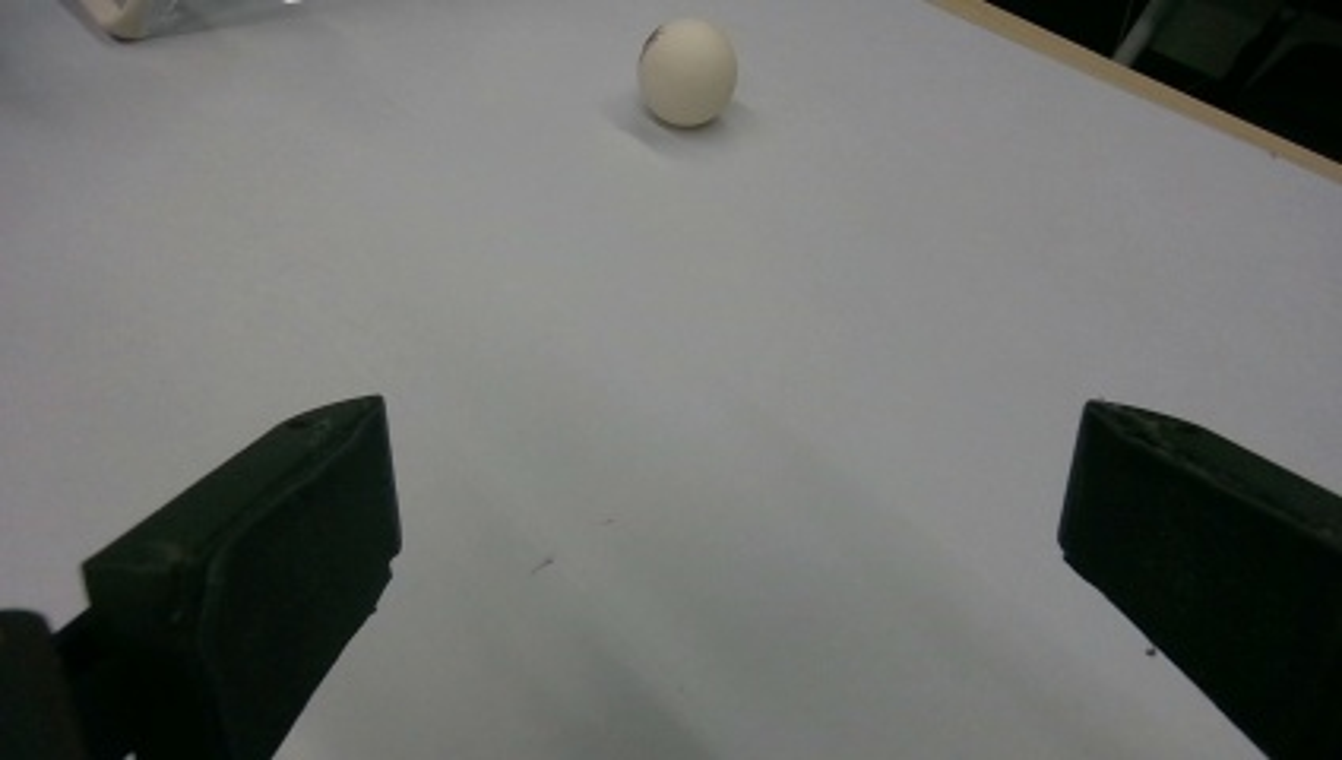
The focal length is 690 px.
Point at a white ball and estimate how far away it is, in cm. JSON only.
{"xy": [688, 61], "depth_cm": 25.6}
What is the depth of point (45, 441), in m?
0.164
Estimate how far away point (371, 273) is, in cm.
21.1
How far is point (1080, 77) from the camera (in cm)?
35.5
